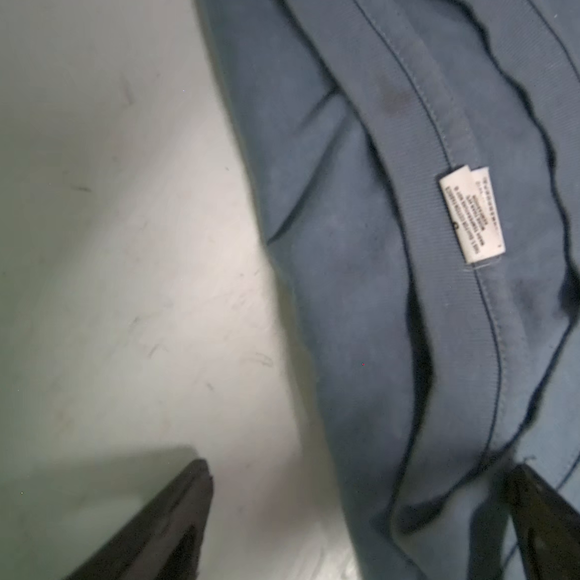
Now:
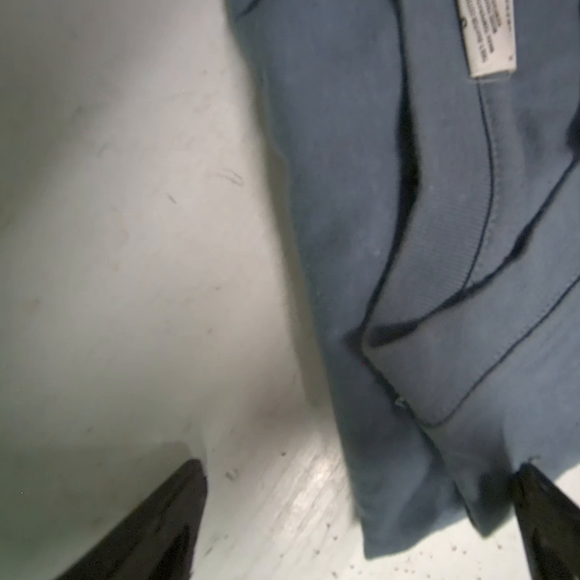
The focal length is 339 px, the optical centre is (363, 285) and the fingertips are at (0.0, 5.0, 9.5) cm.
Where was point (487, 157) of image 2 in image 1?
[491, 335]
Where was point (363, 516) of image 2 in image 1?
out of view
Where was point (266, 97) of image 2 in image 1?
[294, 309]
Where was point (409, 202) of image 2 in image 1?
[425, 388]
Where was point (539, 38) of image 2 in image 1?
[522, 222]
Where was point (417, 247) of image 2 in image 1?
[436, 429]
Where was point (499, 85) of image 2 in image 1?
[492, 268]
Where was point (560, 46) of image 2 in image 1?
[541, 225]
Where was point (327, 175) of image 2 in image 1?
[349, 369]
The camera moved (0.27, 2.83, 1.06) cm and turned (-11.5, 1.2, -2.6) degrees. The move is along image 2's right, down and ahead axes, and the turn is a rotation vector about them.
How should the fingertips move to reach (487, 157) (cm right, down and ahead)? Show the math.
Same point in image 1: (491, 335)
Lens distortion: small, but non-square pixels can throw off triangulation
Depth by eye ≈ 9.2 cm
Right of the camera ≈ 3.4 cm
Down from the camera ≈ -3.2 cm
Offset = (right, down, depth) - fingertips = (3.4, -3.2, 9.2) - (0.0, 5.0, 9.5) = (3.4, -8.2, -0.3) cm
Between the fingers? no
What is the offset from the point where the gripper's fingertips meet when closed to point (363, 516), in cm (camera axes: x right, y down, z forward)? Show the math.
Same point in image 1: out of view, so can't triangulate
Depth by eye ≈ 10.6 cm
Right of the camera ≈ 0.0 cm
Down from the camera ≈ 6.8 cm
Offset = (right, down, depth) - fingertips = (0.0, 6.8, 10.6) - (0.0, 5.0, 9.5) = (0.0, 1.8, 1.1) cm
Between the fingers? no
